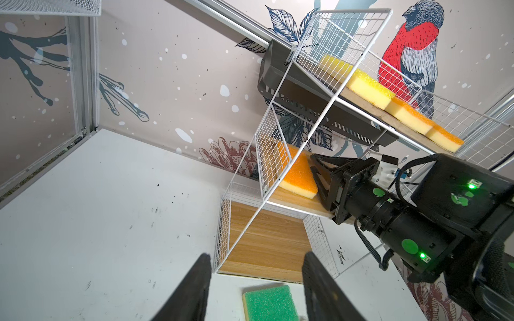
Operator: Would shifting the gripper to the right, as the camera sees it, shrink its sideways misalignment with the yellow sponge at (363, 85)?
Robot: Yes
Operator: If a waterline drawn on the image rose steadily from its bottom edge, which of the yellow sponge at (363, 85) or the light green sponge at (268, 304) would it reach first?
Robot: The light green sponge
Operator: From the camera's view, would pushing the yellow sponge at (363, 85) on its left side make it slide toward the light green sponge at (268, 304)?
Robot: No
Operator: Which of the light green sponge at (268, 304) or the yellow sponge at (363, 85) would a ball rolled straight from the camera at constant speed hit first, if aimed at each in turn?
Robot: The yellow sponge
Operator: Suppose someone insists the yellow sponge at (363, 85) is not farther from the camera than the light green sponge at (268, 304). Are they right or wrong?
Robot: Right
